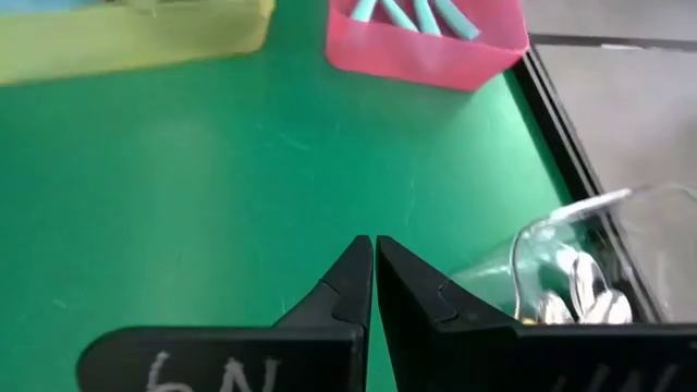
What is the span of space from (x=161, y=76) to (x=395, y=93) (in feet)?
0.695

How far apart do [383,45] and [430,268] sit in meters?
0.269

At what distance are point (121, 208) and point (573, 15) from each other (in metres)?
2.377

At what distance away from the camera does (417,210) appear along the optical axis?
30.6 centimetres

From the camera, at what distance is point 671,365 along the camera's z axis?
3.6 centimetres

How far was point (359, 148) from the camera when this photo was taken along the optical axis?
31.7 cm

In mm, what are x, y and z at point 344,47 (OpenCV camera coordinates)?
(-1, -130, 315)

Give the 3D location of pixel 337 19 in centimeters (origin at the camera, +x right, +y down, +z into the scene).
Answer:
(-0.7, -14.3, 29.1)

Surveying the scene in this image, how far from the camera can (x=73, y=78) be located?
0.282 m

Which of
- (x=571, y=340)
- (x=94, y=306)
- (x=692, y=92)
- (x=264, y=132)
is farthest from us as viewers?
(x=692, y=92)

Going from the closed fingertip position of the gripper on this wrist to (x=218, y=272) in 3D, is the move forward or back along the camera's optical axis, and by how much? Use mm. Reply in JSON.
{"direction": "forward", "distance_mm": 143}

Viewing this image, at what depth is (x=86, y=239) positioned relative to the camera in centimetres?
24.1

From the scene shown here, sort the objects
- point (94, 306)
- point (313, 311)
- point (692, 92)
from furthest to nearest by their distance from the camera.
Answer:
point (692, 92) > point (94, 306) > point (313, 311)

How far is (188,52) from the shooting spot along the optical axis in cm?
30.0

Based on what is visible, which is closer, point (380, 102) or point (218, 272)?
point (218, 272)

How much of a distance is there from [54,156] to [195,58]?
0.133 metres

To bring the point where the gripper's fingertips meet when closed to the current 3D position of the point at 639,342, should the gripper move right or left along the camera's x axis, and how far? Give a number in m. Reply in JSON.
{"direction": "right", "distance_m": 0.019}

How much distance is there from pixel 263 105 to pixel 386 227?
151mm

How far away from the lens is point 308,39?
35.1 cm

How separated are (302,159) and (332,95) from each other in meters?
0.075

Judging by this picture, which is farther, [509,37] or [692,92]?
[692,92]

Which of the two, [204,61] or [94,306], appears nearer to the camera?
[94,306]

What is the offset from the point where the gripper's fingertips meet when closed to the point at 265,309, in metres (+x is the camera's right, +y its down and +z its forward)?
(-0.068, 0.064, 0.141)

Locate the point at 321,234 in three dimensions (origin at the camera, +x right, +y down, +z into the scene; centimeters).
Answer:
(-1.9, 3.2, 28.0)

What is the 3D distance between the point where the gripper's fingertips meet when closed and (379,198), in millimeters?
195

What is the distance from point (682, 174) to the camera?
1619 mm

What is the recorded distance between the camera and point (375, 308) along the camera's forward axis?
0.267 metres
